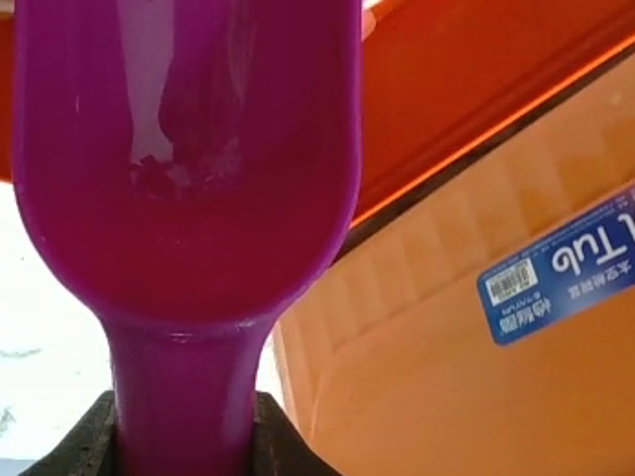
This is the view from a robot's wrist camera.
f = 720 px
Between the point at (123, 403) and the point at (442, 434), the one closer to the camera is the point at (123, 403).
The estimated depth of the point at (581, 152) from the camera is 246 millimeters.
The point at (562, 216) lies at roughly 244 millimeters from the camera.
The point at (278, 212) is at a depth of 101 millimeters.
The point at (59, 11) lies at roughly 95 millimeters from the camera.
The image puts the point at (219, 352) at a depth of 104 millimeters.
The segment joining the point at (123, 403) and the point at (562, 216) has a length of 180 millimeters.
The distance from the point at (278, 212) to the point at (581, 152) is 172 millimeters.
